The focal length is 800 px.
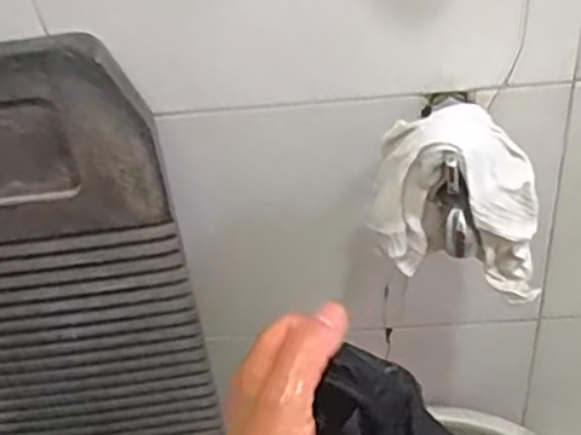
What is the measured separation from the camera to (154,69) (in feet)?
1.758

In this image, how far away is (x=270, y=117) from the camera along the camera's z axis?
0.557 meters

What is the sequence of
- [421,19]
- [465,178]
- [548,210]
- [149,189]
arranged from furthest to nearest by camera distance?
1. [548,210]
2. [149,189]
3. [421,19]
4. [465,178]

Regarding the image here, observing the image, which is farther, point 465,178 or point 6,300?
point 6,300

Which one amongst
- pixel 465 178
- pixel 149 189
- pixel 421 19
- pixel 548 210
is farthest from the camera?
pixel 548 210

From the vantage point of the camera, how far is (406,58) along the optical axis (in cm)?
52.1

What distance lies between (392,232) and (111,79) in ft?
0.650

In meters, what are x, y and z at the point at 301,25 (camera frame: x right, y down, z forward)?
(0.008, -0.122, 0.521)

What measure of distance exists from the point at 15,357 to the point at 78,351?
4.9 cm

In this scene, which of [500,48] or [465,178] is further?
[500,48]

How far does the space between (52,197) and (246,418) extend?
10.39 inches

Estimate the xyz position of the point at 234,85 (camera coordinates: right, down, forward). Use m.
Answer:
(-0.037, -0.088, 0.545)

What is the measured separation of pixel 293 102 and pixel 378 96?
0.058 m

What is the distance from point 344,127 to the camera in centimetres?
55.6

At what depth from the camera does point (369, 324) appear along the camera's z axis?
70.9 centimetres

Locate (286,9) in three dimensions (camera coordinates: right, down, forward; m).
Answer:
(-0.002, -0.130, 0.514)

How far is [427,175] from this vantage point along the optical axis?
1.432 ft

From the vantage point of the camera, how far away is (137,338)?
25.08 inches

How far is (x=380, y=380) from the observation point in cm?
37.3

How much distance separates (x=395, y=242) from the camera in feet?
1.528

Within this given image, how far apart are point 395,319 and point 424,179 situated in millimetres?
287

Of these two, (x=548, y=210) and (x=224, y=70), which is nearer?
(x=224, y=70)

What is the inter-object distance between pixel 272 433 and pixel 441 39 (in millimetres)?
281
